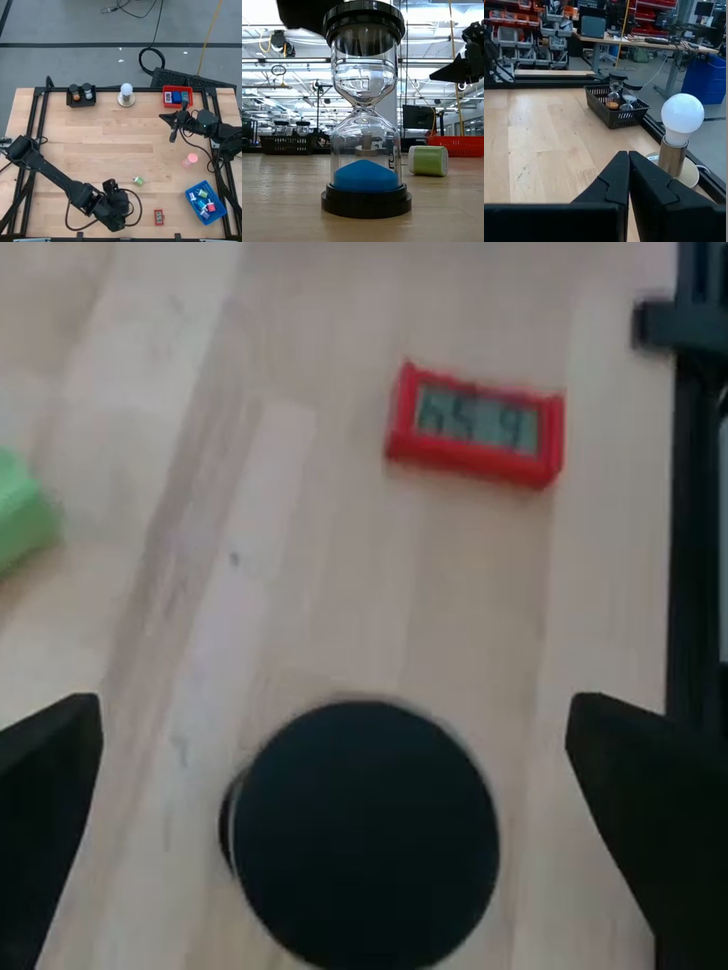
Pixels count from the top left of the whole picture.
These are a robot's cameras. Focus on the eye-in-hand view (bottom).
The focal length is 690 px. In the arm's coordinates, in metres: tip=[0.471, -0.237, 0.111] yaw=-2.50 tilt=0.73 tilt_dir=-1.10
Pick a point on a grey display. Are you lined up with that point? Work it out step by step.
Grey display: pixel (475, 425)
Where the gripper would land, going straight down: (250, 786)
Offset right in the image ≈ 0.077 m
Offset up in the image ≈ 0.122 m
Image right, in the arm's axes = (cos(yaw), sin(yaw)) = (cos(-2.50), sin(-2.50)) = (-0.801, -0.598)
Image up, in the arm's axes = (-sin(yaw), cos(yaw)) = (0.598, -0.801)
Move = offset right * image right + offset up * image up = 0.077 * (-0.801, -0.598) + 0.122 * (0.598, -0.801) = (0.011, -0.144) m
Goal = tip + move = (0.471, -0.237) + (0.011, -0.144) = (0.482, -0.381) m
Length of the move = sqrt(0.011^2 + (-0.144)^2) = 0.144 m
Lined up (within 0.02 m)? 0.144 >= 0.02, so no
